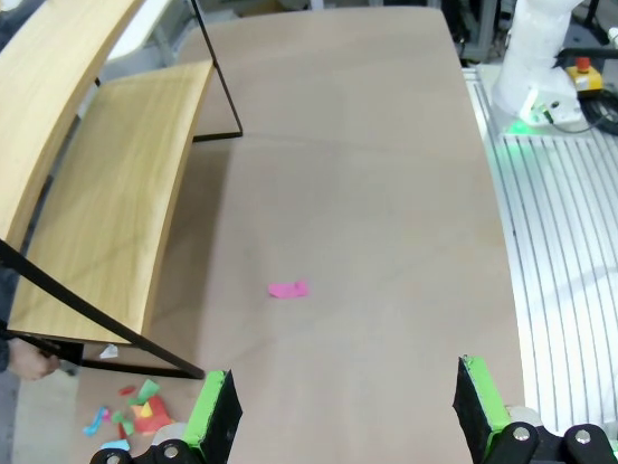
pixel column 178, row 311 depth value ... 52.7 centimetres
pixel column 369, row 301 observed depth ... 49.8 centimetres
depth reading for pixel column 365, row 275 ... 51.6 centimetres
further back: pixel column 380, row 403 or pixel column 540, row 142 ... pixel column 540, row 142
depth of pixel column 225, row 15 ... 228.9 centimetres
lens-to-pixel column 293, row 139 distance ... 65.3 centimetres
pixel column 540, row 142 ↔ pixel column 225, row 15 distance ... 218.8 centimetres
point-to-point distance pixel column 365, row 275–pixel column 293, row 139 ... 26.8 centimetres
